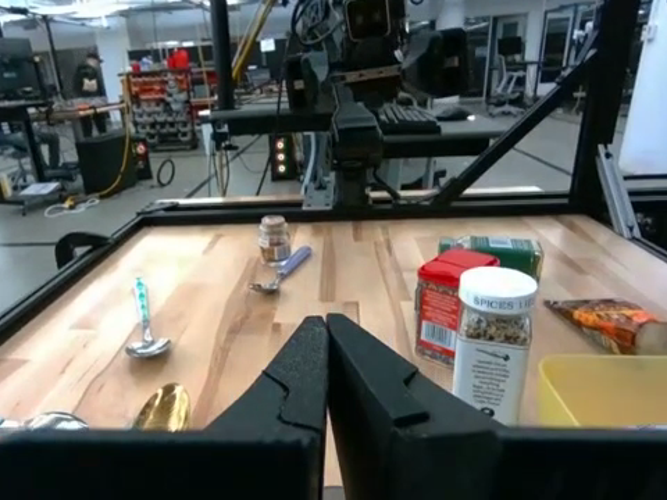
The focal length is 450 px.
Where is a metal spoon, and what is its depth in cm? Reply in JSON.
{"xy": [153, 346], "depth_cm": 41.5}
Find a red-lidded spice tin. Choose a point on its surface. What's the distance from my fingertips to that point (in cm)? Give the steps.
Where the fingertips would meet: at (323, 333), depth ≈ 11.0 cm
Red-lidded spice tin: at (437, 304), depth ≈ 36.1 cm
Forward = object depth − fingertip depth = 36.1 − 11.0 = 25.1 cm
Right of the fingertips ≈ 11.4 cm
Down from the fingertips ≈ 2.2 cm
Total distance = √(forward² + right² + down²) = √(25.1² + 11.4² + 2.2²) = 27.7 cm
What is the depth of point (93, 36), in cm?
468.3
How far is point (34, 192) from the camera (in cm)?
431.0
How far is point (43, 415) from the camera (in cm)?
34.8
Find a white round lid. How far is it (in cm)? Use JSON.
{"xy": [498, 290], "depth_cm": 26.9}
